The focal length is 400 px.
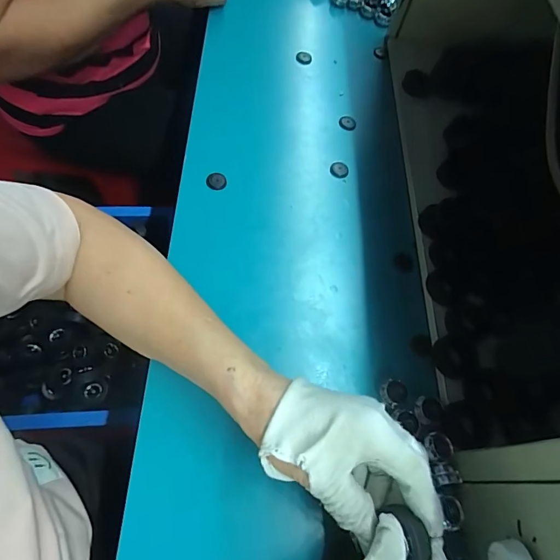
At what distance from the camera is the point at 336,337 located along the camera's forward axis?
36.1 cm

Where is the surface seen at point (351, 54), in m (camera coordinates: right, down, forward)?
(0.099, -0.311, 0.545)

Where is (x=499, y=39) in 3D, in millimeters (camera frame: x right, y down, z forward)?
(259, -284, 467)

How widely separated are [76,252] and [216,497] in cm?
21.6

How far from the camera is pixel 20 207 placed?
27.4 centimetres

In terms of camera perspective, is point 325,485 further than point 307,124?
No

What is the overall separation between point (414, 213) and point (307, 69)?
0.252 meters

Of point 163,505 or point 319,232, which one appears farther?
point 319,232

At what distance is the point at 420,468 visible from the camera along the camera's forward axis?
0.245m

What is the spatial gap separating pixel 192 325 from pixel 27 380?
0.393 m

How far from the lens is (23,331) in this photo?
54.5 centimetres

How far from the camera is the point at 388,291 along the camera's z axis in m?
0.385

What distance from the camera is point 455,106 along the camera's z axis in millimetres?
484

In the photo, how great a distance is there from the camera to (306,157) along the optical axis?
0.457 m

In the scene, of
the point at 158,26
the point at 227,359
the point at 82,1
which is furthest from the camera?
the point at 158,26

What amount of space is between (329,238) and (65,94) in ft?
1.574

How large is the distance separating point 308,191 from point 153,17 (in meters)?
0.416

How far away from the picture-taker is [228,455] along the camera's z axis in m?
0.312

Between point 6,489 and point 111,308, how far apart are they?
14.2 centimetres

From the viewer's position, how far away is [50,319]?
0.541m

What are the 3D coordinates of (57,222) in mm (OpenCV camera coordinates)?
(-164, -42, 291)

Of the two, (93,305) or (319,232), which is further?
(319,232)

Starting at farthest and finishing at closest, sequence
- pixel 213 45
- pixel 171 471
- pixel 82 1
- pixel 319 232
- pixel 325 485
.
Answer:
pixel 213 45 > pixel 82 1 > pixel 319 232 > pixel 171 471 > pixel 325 485
